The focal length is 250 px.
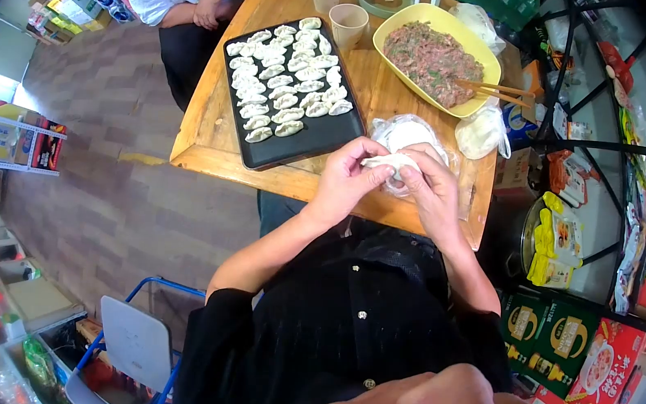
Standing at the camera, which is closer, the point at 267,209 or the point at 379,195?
the point at 379,195

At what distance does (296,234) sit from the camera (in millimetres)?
318

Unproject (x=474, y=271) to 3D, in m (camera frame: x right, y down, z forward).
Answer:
(0.218, 0.095, 0.302)

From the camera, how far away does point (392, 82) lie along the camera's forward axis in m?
0.455

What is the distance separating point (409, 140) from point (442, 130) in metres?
0.096

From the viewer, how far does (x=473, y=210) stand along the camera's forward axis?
44.5cm

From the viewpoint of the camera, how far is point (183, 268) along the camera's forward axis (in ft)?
3.465

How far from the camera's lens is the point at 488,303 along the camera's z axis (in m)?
0.320

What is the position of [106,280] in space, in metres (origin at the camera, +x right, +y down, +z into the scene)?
(-1.366, 0.470, 1.076)

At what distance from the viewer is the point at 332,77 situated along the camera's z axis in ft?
1.439

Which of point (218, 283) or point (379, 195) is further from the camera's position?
point (379, 195)

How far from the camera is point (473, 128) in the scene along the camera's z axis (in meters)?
0.399

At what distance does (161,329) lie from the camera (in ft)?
2.128

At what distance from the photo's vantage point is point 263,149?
44.6 cm

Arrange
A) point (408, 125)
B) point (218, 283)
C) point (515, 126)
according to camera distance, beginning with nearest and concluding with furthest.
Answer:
point (218, 283) → point (408, 125) → point (515, 126)

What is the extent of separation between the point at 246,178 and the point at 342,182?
230 millimetres

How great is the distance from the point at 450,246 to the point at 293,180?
11.14 inches

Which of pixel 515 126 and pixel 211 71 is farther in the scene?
pixel 515 126

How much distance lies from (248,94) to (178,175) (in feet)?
2.867

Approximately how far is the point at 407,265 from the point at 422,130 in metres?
0.243

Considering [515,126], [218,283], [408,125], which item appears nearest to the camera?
[218,283]

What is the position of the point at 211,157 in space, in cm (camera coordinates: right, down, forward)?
(-21.5, -8.9, 44.8)

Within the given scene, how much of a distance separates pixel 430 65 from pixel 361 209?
0.992 ft
